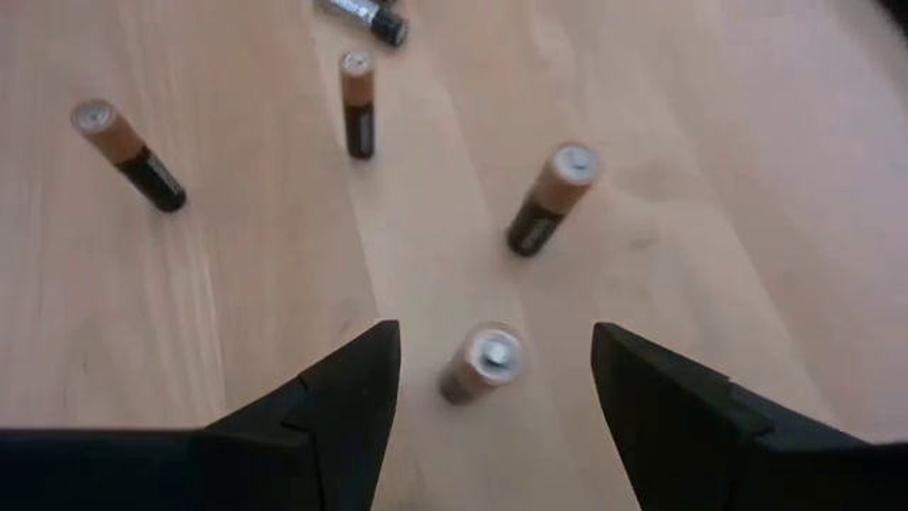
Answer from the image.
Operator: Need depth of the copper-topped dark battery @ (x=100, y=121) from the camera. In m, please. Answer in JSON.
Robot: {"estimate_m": 0.112}
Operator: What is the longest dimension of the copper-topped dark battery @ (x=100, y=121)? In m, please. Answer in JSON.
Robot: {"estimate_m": 0.041}
